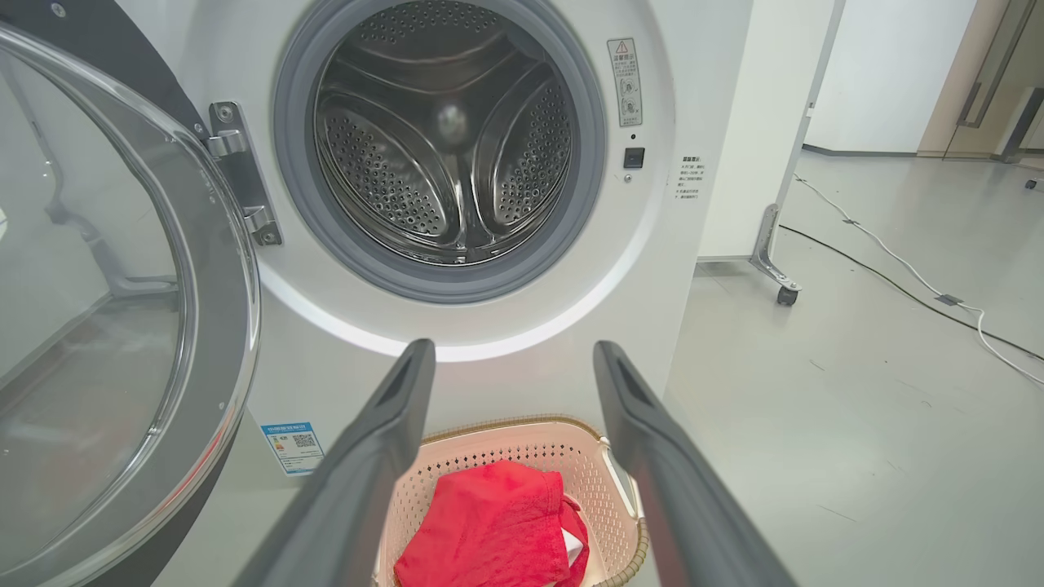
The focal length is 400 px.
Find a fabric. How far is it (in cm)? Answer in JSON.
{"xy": [487, 543], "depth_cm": 39.2}
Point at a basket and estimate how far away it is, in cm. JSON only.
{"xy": [552, 443], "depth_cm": 50.6}
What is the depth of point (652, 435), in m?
0.063
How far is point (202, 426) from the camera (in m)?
0.259
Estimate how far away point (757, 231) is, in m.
1.094
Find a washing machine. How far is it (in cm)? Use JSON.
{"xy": [324, 180], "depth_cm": 39.1}
